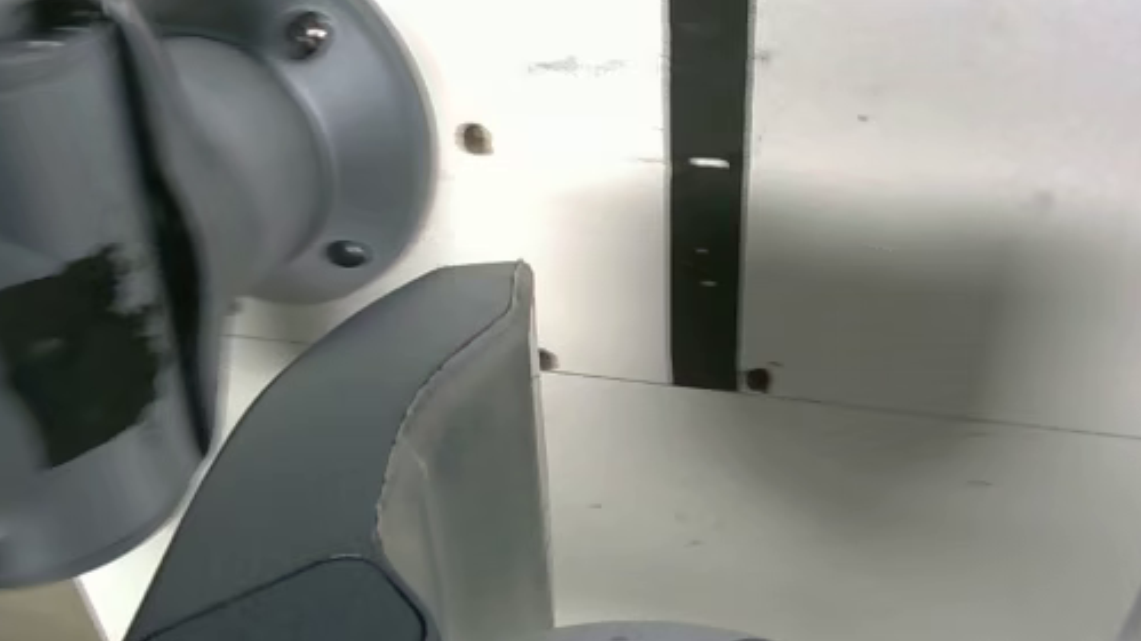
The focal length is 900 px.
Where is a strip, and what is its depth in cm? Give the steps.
Location: (709, 101)
Edge pixels: (668, 97), (748, 97)
Apparent size = 748 - 668 = 80 px
Real size ≈ 1.9 cm
Distance from the camera = focal length · real size / apparent size = 900 · 1.9 / 80 = 21.4 cm
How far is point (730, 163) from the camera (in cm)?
22.3
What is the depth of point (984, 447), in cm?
24.2
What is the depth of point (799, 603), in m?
0.292
